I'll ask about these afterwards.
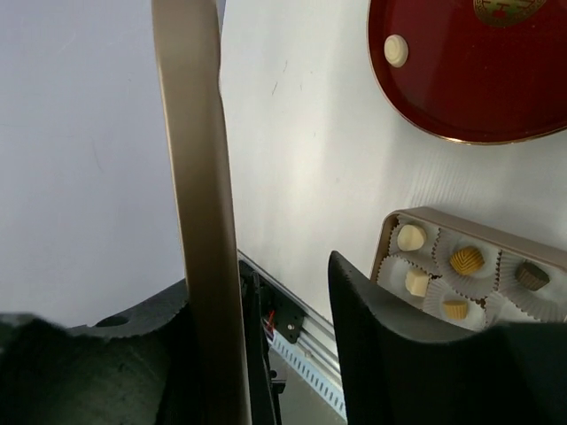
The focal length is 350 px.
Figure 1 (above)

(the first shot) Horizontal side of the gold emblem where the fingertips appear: left
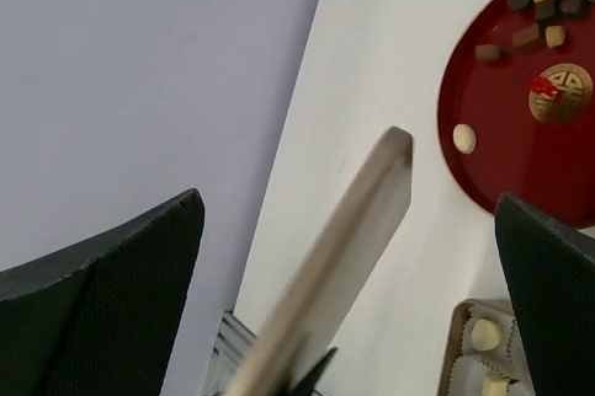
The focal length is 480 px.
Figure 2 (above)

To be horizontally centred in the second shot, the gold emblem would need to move left.
